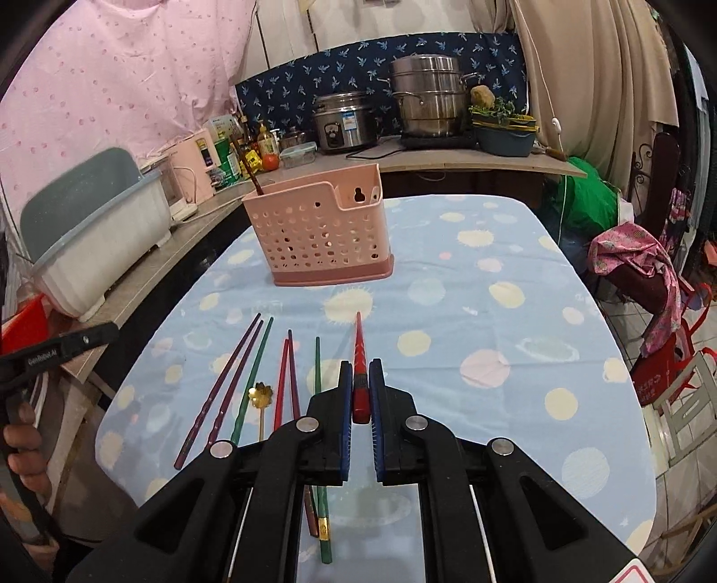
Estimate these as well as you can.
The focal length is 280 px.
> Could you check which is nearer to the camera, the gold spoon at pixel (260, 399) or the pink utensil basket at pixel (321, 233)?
the gold spoon
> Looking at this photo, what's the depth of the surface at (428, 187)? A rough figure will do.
~34in
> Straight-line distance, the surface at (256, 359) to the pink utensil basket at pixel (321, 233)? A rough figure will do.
~7in
